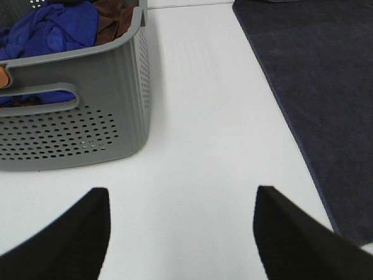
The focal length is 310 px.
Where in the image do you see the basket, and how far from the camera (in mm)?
[76, 116], 339 mm

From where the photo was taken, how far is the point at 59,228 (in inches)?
3.39

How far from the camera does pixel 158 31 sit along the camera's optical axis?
0.628m

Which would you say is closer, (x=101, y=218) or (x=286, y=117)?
(x=101, y=218)

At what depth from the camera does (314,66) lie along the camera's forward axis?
0.554m

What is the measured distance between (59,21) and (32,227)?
334mm

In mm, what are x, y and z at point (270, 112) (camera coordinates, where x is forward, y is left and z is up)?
(487, -132, 43)

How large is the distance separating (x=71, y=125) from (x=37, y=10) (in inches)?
12.79

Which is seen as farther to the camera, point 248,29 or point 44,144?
point 248,29

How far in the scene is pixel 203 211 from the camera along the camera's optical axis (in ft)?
1.268

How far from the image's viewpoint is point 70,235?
0.083m

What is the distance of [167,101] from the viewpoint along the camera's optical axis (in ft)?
1.652

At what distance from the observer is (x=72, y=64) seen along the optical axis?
28.1 centimetres

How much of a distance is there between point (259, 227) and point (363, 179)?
35.9 cm

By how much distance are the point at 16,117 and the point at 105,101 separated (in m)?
0.093

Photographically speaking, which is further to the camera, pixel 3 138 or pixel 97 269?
pixel 3 138

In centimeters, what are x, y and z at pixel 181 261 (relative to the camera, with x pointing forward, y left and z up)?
(35.1, 0.6, -13.4)

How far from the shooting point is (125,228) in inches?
14.75
